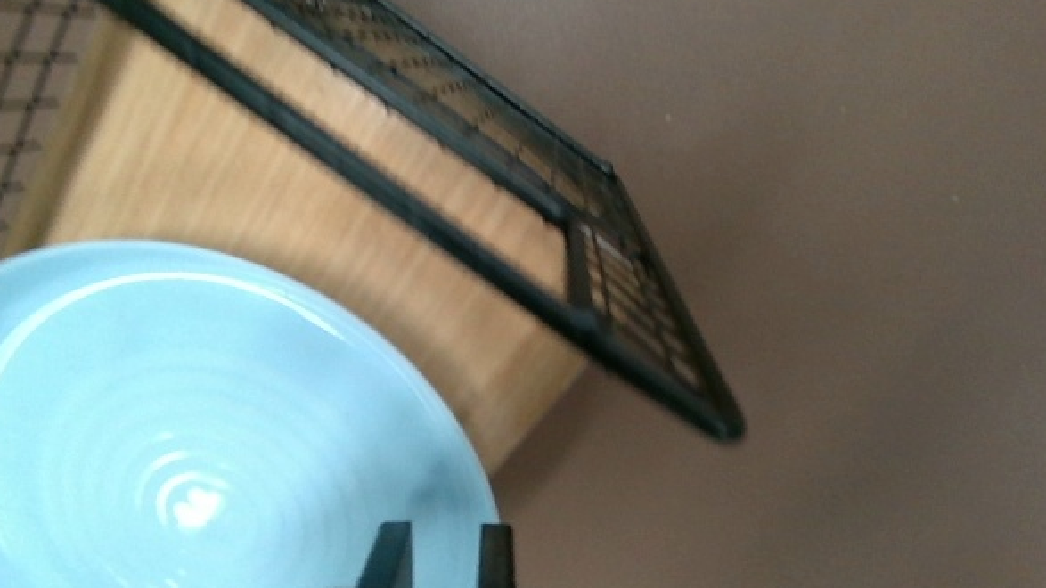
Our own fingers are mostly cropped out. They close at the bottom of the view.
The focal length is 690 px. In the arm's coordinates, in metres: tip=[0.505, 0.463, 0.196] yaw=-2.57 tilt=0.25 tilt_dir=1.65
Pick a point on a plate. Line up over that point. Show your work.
Plate: at (168, 435)
Where the gripper would land: (463, 520)
Error right in the image ≈ -0.087 m
Error up in the image ≈ 0.014 m
Image right, in the arm's axes = (cos(yaw), sin(yaw)) = (cos(-2.57), sin(-2.57)) = (-0.841, -0.541)
Image up, in the arm's axes = (-sin(yaw), cos(yaw)) = (0.541, -0.841)
Move = error right × image right + error up × image up = -0.087 × (-0.841, -0.541) + 0.014 × (0.541, -0.841) = (0.081, 0.035) m
Target = tip + move = (0.505, 0.463) + (0.081, 0.035) = (0.586, 0.498) m
Length of the move = √(0.081² + 0.035²) = 0.088 m
Lined up to begin with (within 0.02 m)? 0.088 ≥ 0.02, so no
